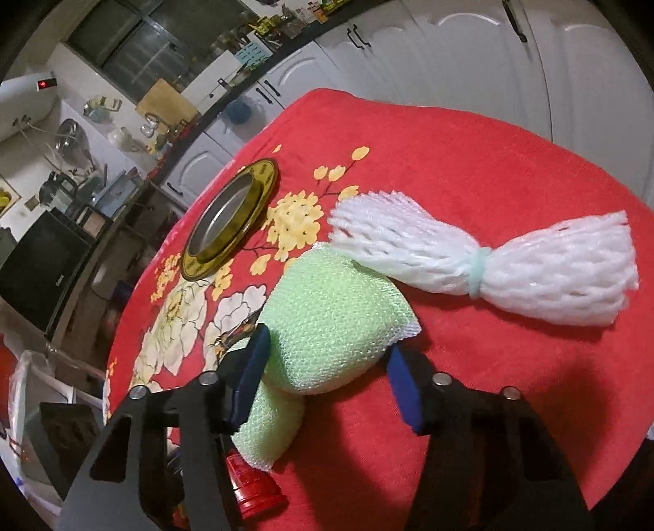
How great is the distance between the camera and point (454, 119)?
0.517 feet

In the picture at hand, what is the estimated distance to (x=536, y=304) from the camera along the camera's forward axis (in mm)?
67

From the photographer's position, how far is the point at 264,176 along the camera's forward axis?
0.296 meters

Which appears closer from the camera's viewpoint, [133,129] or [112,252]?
[112,252]

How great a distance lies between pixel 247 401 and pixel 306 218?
15.4 cm

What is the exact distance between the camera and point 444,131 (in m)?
0.158

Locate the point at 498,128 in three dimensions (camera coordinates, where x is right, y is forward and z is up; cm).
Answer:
(12.7, 13.0, 10.3)

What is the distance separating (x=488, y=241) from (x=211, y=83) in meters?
2.069

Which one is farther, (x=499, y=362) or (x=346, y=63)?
(x=346, y=63)

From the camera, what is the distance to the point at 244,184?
1.112ft

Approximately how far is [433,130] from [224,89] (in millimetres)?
1940

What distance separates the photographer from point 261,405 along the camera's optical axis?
10.9 cm

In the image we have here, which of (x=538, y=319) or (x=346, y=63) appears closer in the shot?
(x=538, y=319)

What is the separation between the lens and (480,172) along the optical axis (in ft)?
0.411

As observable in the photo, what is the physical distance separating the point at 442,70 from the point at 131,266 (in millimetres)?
1551

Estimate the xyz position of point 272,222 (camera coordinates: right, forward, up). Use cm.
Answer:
(-5.3, 24.1, 4.5)

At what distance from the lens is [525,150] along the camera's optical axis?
109 mm
